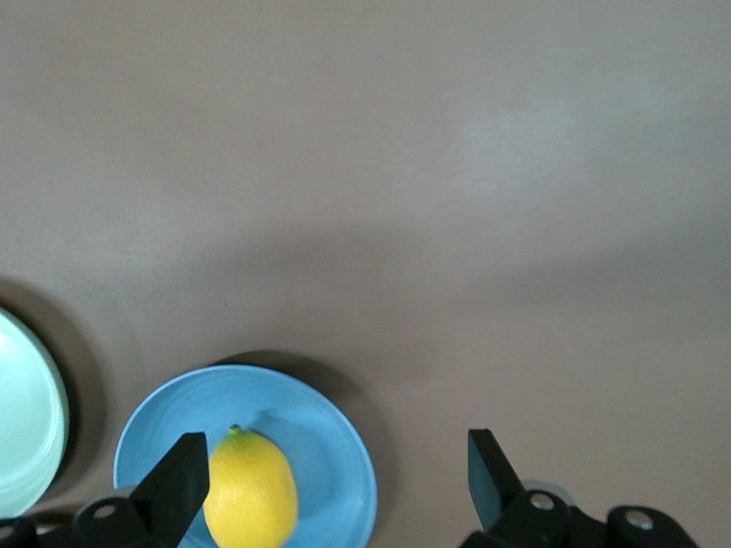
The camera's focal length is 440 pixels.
1. Tell me: right or left, which direction moves the gripper away from the blue plate at (x=207, y=400)?
right
2. Is the lemon at (x=249, y=507) farther than 90 mm from the gripper's fingertips by straight-line distance? True or false?
true
3. Down or up in the picture: which way must the blue plate at (x=207, y=400) go to end up at the lemon at (x=249, y=507)?
down
